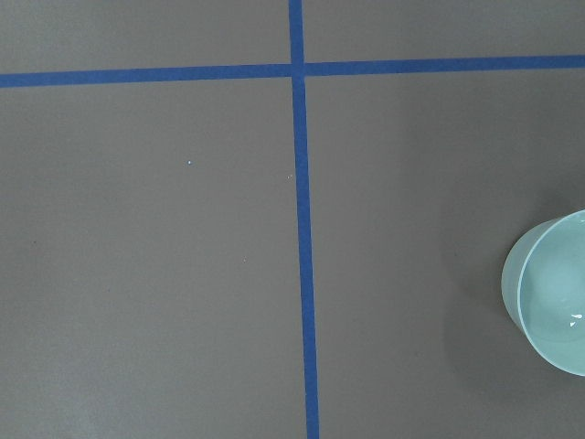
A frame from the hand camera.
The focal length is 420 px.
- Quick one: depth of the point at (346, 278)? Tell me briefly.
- Approximately 33.7 centimeters.
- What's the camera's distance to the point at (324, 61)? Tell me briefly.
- 32.6 centimeters, roughly.
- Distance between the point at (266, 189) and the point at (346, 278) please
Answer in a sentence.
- The distance is about 9.5 centimeters.
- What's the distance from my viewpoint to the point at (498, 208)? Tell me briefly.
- Looks like 33.7 centimeters.
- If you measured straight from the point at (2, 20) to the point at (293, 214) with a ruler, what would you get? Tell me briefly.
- About 26.5 centimeters apart.
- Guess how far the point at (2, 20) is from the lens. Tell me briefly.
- About 31.7 centimeters.
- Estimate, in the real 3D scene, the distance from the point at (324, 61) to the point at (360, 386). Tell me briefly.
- Estimated: 25.9 centimeters.
